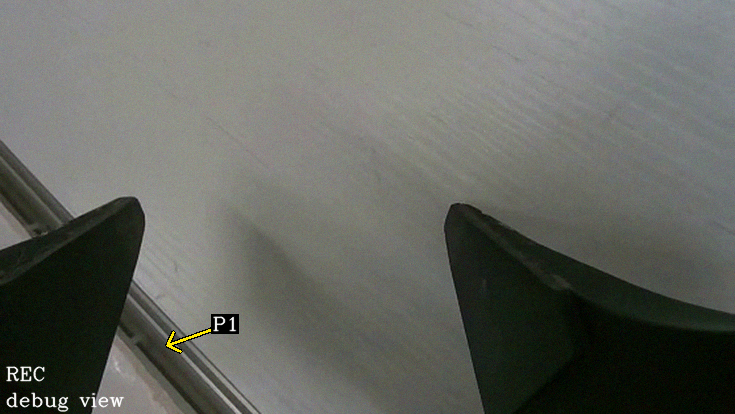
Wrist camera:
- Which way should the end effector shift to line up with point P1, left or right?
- Compared with the jaws, point P1 is off to the left.
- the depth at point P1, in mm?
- The image puts point P1 at a depth of 232 mm.
